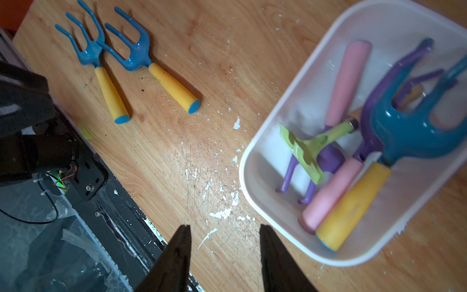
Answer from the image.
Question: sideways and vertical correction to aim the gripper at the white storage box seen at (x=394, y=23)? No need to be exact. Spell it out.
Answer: seventeen centimetres to the right / twelve centimetres up

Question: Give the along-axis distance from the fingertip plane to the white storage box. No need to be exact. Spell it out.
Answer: fifteen centimetres

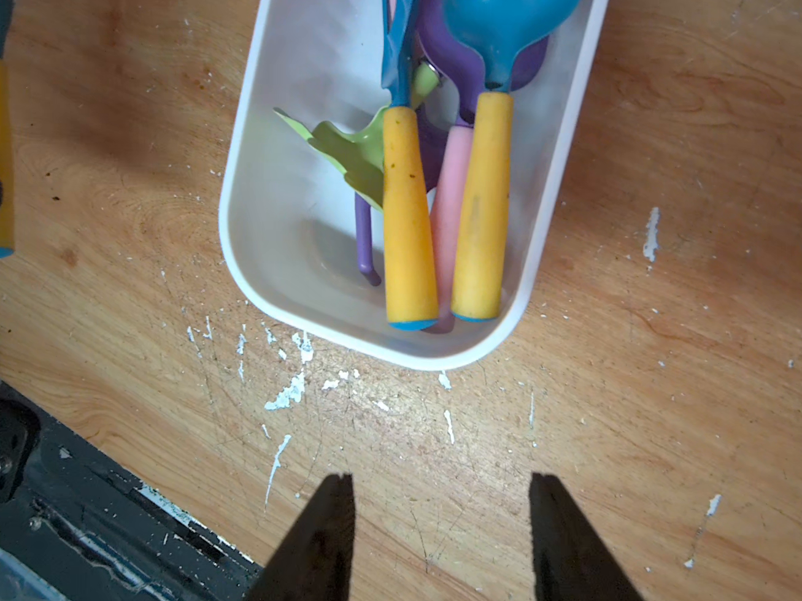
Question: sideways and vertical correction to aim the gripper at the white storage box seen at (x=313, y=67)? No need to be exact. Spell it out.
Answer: eight centimetres to the left / eight centimetres up

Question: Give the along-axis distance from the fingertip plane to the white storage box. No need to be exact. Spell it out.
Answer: twenty centimetres

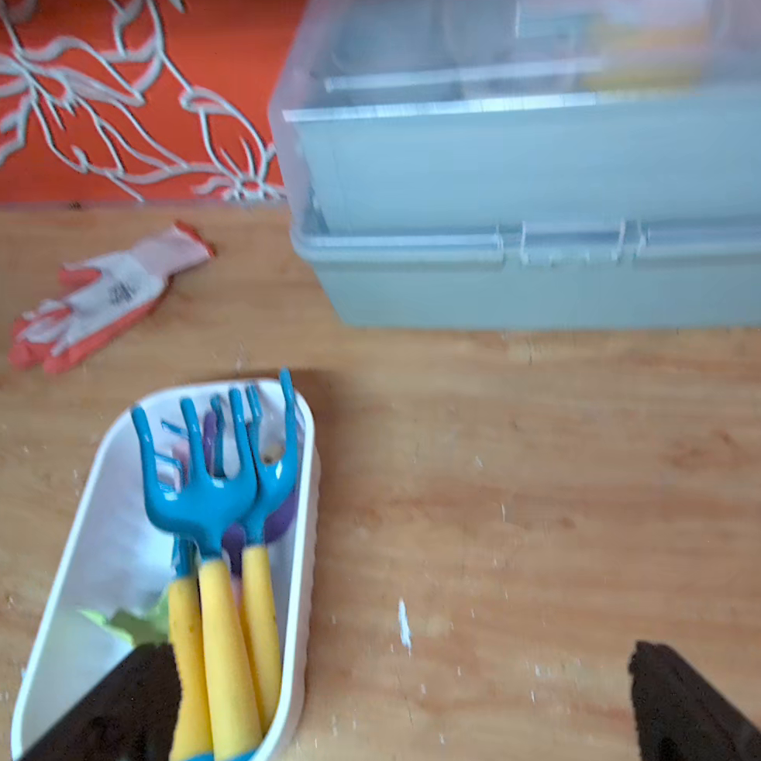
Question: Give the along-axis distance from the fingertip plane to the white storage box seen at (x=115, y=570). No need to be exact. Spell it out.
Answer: twenty-two centimetres

